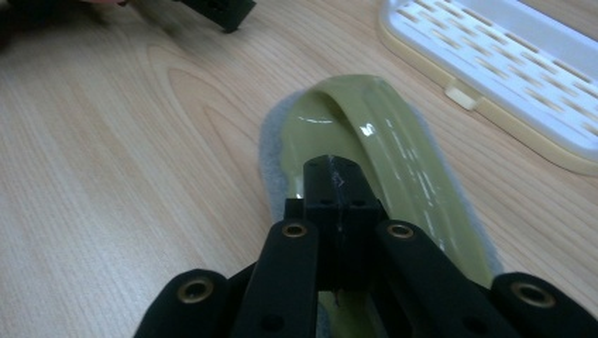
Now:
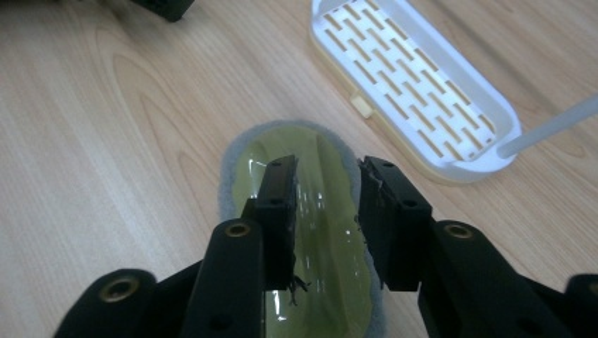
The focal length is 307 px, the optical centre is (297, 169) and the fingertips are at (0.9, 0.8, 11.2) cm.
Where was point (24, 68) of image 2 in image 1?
[69, 89]
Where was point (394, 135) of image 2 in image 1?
[514, 123]
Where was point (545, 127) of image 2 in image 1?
out of view
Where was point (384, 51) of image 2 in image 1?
[471, 37]
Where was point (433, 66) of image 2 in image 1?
[532, 48]
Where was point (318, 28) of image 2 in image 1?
[395, 21]
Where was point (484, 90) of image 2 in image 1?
out of view
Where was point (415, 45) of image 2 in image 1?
[504, 30]
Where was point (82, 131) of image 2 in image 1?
[138, 150]
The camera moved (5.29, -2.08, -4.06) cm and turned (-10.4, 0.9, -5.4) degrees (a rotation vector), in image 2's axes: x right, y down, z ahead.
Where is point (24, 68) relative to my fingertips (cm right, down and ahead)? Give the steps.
In image 1: (69, 89)
Lens distortion: small
With the camera's turn undone = (69, 89) rotated by (10.4, -0.9, 5.4) degrees = (56, 0)
Shift in y = 0 − 68 = -68 px
Pixels from centre = 0 − 169 = -169 px
Depth = (focal length × move down − pixels from centre × move ahead) ÷ shift = (307 × (-2.08) − (-169) × (-4.06)) ÷ (-68) = (-638.56 − 686.14) ÷ (-68) = -1324.7 ÷ (-68) = 19.5 cm
Right of the camera ≈ -17.5 cm
Down from the camera ≈ -6.5 cm
From the fingertips = (right, down, depth) − fingertips = (-17.5, -6.5, 19.5) − (0.9, 0.8, 11.2) = (-18.4, -7.3, 8.3) cm
Between the fingers? no
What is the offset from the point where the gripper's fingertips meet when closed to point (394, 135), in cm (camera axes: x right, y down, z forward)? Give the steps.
In image 1: (514, 123)
Lens distortion: small
With the camera's turn undone = (514, 123) rotated by (10.4, -0.9, 5.4) degrees = (521, 86)
Shift in x = 521 − 394 = 127 px
Pixels from centre = 521 − 297 = 224 px
Depth = (focal length × move right − pixels from centre × move ahead) ÷ shift = (307 × 5.29 − 224 × (-4.06)) ÷ 127 = (1624.03 − (-909.44)) ÷ 127 = 2533.47 ÷ 127 = 19.9 cm
Right of the camera = (x − centre x) × depth ÷ focal length = (394 − 297) × 19.9 ÷ 307 = 6.3 cm
Down from the camera = (y − centre y) × depth ÷ focal length = (135 − 169) × 19.9 ÷ 307 = -2.2 cm
From the fingertips = (right, down, depth) − fingertips = (6.3, -2.2, 19.9) − (0.9, 0.8, 11.2) = (5.4, -3.0, 8.7) cm
Between the fingers? no
